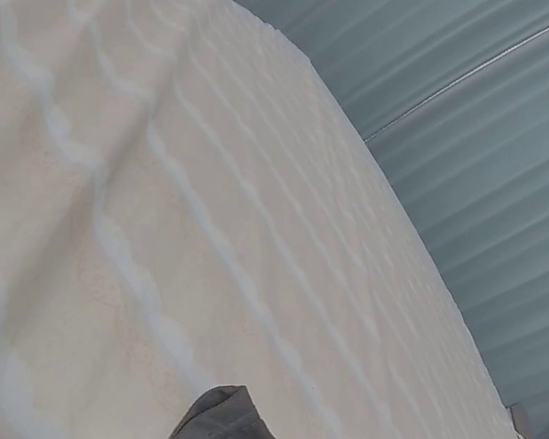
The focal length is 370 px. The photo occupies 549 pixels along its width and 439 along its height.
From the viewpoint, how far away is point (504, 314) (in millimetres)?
1301

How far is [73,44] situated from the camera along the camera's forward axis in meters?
0.223

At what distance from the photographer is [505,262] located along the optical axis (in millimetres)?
1278

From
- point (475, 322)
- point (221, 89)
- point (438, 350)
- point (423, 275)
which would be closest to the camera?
point (221, 89)

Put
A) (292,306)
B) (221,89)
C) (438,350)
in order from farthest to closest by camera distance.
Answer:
(438,350) → (221,89) → (292,306)

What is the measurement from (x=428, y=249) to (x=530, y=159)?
1.668 ft

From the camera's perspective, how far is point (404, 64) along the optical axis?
131.7 cm

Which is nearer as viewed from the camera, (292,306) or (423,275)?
(292,306)

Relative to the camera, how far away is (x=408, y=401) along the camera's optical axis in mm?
346

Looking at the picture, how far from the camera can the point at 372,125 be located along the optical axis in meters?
1.397

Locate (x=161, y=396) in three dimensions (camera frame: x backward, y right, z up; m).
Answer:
(-0.137, -0.048, -0.072)

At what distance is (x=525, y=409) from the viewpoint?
1.335 metres

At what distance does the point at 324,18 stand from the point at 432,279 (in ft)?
3.552

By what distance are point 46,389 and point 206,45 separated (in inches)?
17.00

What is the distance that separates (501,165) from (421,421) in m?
1.192

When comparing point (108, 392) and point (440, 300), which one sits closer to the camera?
point (108, 392)

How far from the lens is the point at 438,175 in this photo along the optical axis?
1.337 meters

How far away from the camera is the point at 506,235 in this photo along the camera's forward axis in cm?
126.5

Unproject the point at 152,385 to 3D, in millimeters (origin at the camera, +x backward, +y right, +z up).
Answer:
(-137, -51, -67)

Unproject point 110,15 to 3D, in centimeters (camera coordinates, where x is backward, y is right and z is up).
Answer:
(-28.7, -13.4, 17.7)

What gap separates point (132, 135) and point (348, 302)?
244 mm

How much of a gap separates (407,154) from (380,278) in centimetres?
101.0

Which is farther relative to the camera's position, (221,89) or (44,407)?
(221,89)
